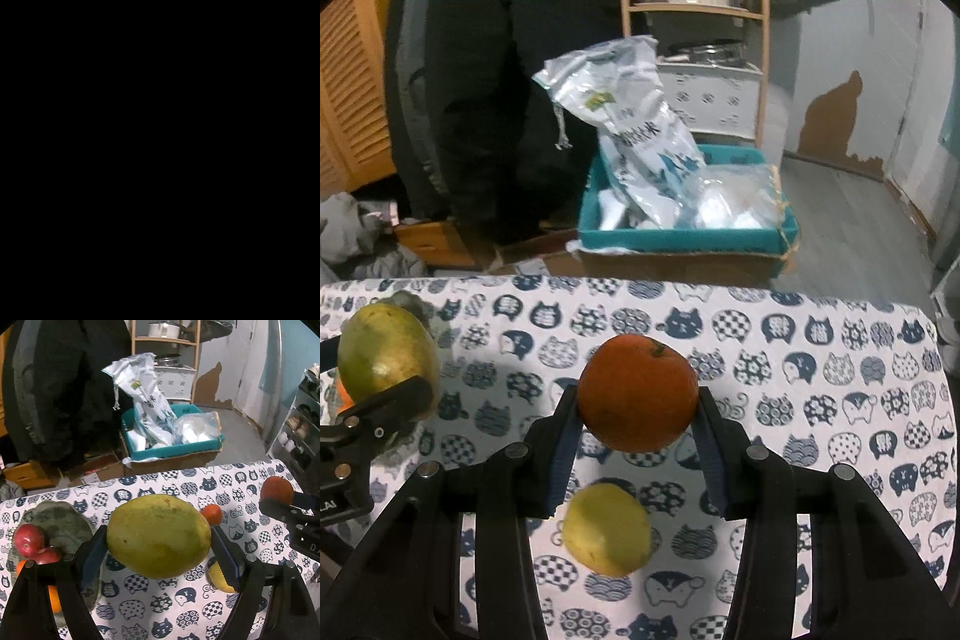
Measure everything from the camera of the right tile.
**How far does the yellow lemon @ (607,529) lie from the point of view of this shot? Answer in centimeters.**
17.5 centimeters.

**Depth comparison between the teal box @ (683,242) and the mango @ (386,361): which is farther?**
The teal box.

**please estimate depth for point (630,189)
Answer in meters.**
0.473 meters.

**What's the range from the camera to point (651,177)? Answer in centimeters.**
47.4 centimeters.

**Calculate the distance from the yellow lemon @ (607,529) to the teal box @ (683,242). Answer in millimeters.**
389 millimeters.

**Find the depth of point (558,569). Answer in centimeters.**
19.4 centimeters.

